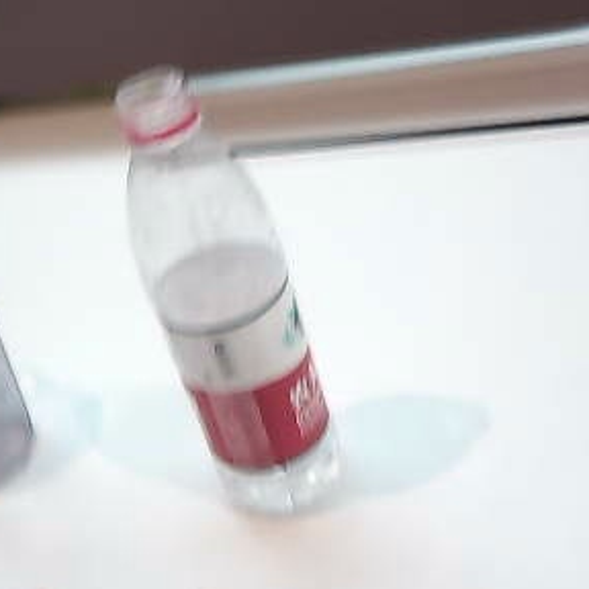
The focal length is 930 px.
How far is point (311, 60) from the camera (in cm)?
87.4
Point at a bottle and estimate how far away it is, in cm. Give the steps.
Location: (211, 264)
Opposite edges: (155, 312), (285, 268)
Span in the image = √((285 − 155)² + (312 − 268)²) = 137 px
Physical span ≈ 5.8 cm
Distance from the camera = focal length × physical span ÷ span in the image = 930 × 5.8 ÷ 137 = 39.4 cm
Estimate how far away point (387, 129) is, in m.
0.757
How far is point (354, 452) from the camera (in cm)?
48.0
